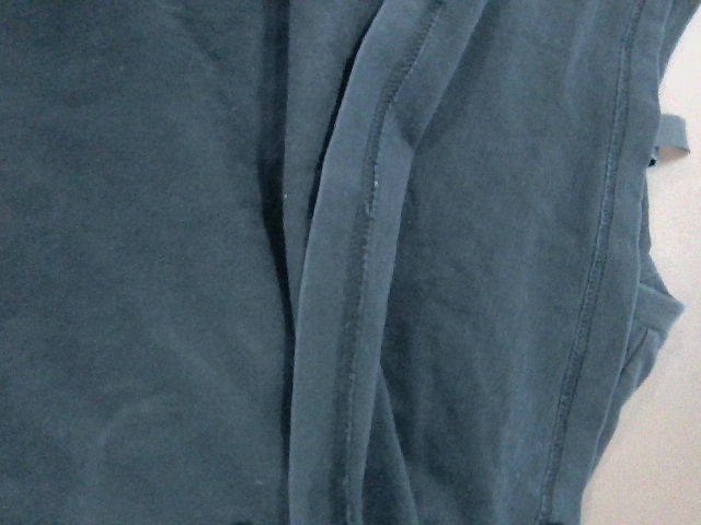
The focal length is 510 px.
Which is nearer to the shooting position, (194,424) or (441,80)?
(194,424)

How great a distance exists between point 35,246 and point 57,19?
0.282ft

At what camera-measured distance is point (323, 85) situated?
0.197 m

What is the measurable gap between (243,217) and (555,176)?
13.7 cm

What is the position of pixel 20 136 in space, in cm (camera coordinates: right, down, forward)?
(-11.8, -4.4, 17.9)

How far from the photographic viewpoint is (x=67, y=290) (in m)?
0.173

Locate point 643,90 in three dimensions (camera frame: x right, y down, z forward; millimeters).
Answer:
(136, -80, 236)

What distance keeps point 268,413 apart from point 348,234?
0.233 ft

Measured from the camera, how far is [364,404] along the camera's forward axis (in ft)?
0.605

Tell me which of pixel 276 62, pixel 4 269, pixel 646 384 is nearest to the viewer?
pixel 4 269

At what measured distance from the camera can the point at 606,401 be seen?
215 mm

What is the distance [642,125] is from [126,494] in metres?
0.257

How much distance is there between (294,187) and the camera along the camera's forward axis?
19.1 cm

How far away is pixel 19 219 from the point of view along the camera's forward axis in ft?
0.573

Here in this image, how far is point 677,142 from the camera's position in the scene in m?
0.240

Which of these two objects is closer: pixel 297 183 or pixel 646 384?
pixel 297 183

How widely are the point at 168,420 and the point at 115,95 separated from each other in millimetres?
120

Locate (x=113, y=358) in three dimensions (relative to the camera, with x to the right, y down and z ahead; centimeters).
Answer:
(-8.1, 3.3, 17.2)

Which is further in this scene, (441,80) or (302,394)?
(441,80)

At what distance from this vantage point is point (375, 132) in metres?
0.200

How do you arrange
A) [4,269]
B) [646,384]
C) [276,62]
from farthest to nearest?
[646,384]
[276,62]
[4,269]

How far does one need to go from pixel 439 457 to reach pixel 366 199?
4.14 inches

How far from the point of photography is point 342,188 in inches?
7.57
